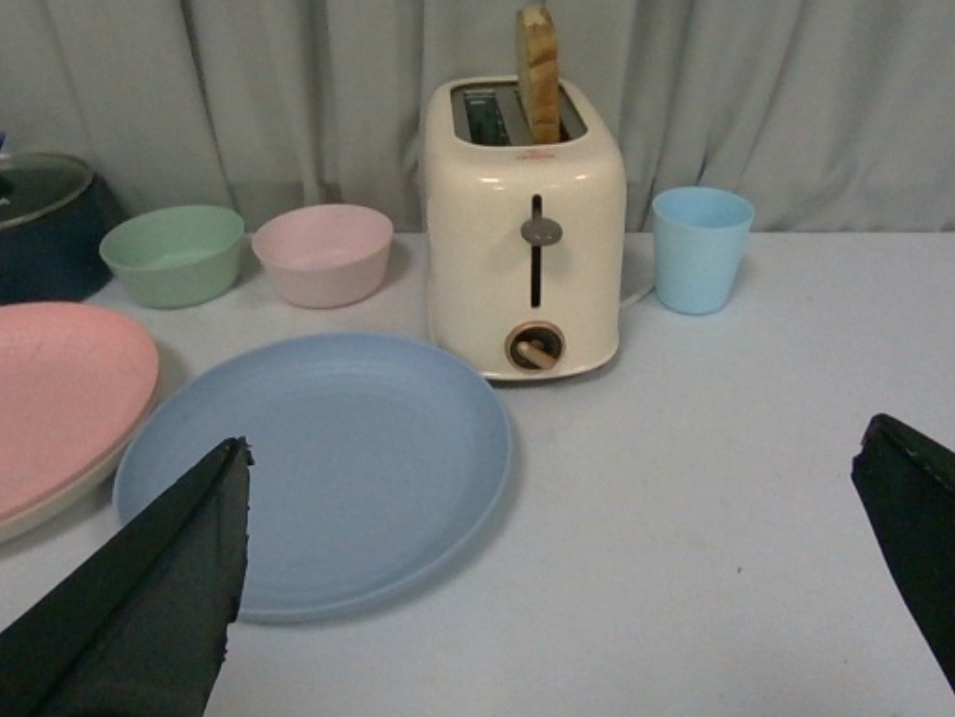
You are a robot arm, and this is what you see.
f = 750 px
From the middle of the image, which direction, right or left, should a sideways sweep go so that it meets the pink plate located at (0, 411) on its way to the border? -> left
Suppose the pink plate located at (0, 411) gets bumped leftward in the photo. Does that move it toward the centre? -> no
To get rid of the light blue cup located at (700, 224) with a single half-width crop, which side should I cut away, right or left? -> right
